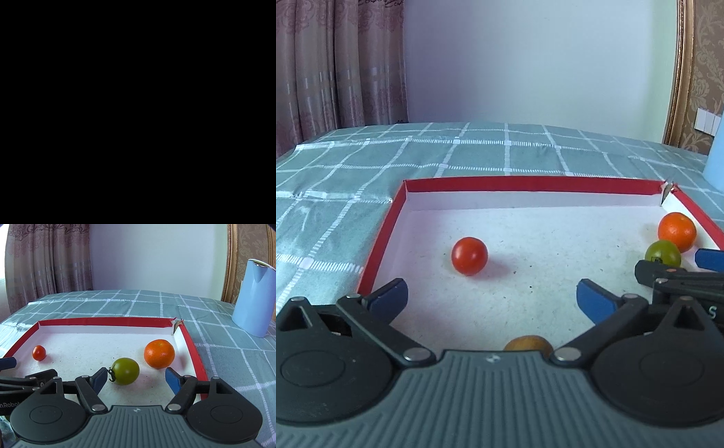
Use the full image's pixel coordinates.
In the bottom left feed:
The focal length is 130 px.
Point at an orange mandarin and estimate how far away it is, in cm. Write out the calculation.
Location: (159, 353)
Edge pixels: (143, 354), (174, 354)
Apparent size = 174 - 143 = 31 px
Actual size ≈ 4.4 cm
Distance from the camera = focal length × actual size / apparent size = 130 × 4.4 / 31 = 18.5 cm
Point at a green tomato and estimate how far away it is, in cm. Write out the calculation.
Location: (126, 371)
Edge pixels: (118, 384), (129, 358)
Apparent size = √((129 - 118)² + (384 - 358)²) = 28 px
Actual size ≈ 3.4 cm
Distance from the camera = focal length × actual size / apparent size = 130 × 3.4 / 28 = 15.8 cm
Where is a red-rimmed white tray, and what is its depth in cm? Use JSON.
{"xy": [103, 320], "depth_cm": 24.7}
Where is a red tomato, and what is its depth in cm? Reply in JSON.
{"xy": [39, 353], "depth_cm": 17.4}
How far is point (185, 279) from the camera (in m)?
0.876
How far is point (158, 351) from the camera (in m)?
0.171
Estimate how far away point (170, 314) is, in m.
0.341
